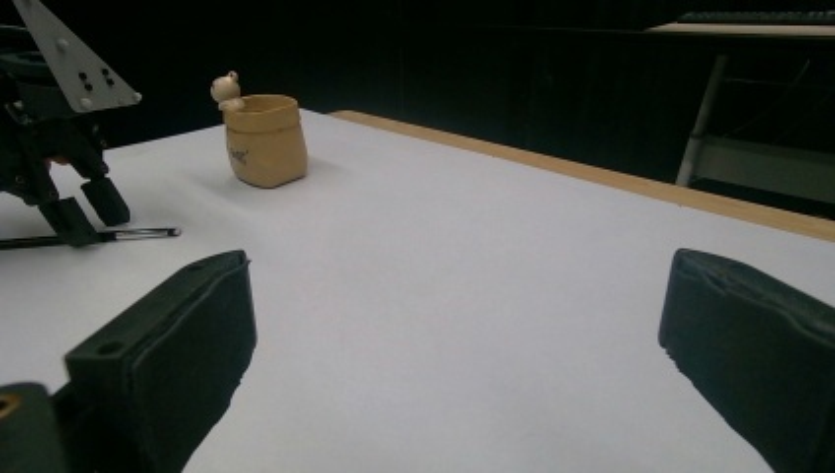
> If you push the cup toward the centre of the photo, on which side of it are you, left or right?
left
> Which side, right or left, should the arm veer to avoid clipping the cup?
right
